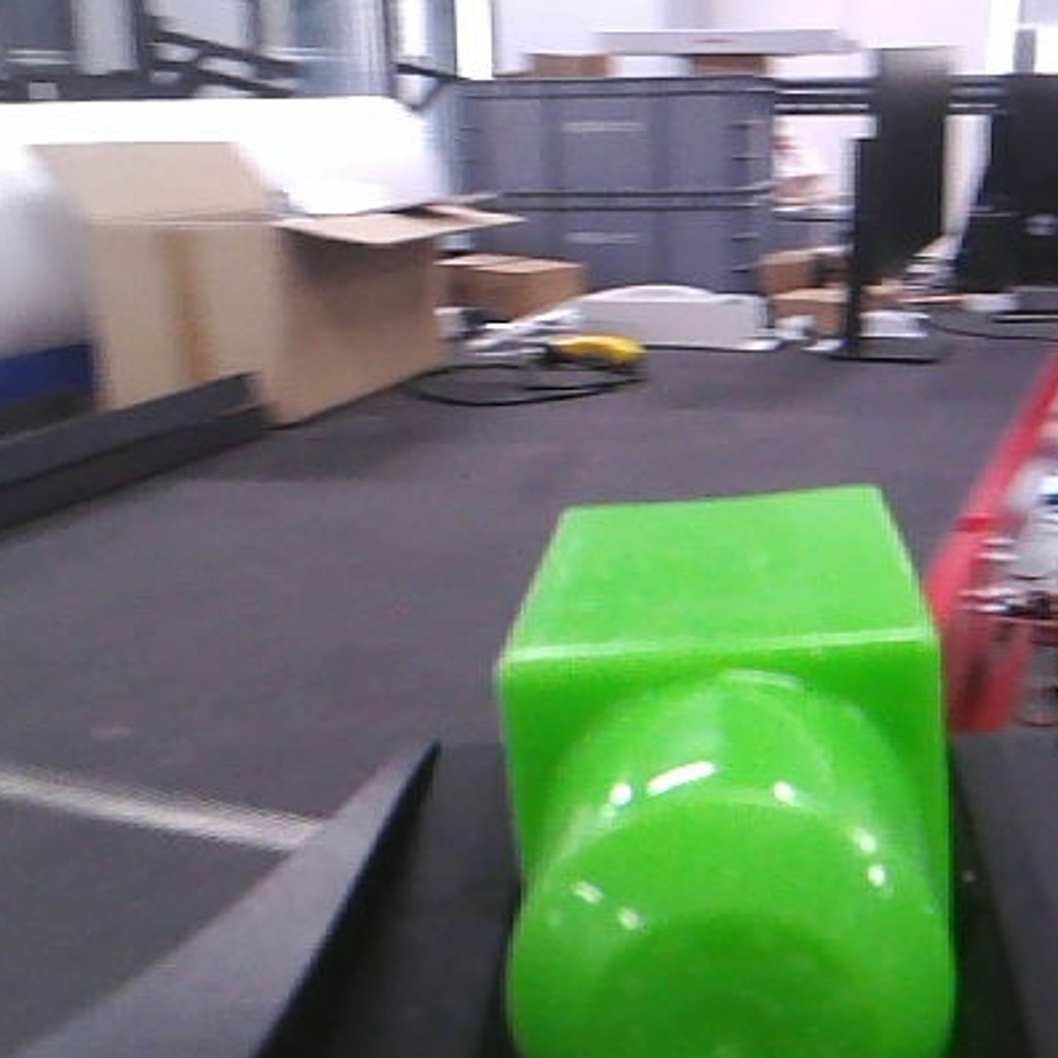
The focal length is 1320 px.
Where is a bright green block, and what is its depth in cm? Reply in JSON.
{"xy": [733, 973], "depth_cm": 8.0}
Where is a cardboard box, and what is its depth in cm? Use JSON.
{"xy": [209, 287], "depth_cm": 156.9}
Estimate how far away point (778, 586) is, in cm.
10.7
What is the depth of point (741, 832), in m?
0.082
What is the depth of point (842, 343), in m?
2.112
